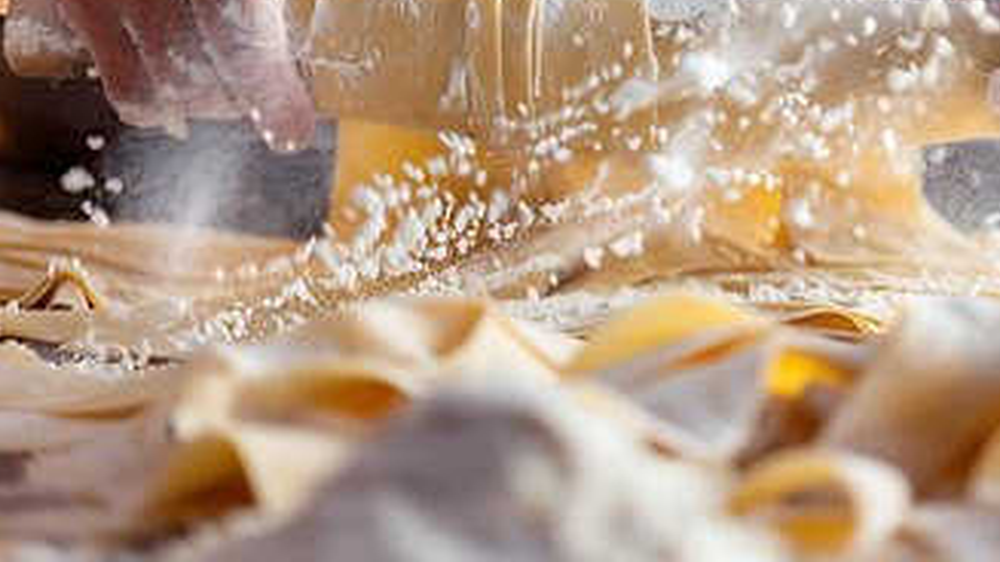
How far from the camera would you say the wooden rolling pin near 603,53 is?
(A) 0.79 meters
(B) 1.38 meters
(C) 0.46 meters
(D) 2.41 meters
Answer: B
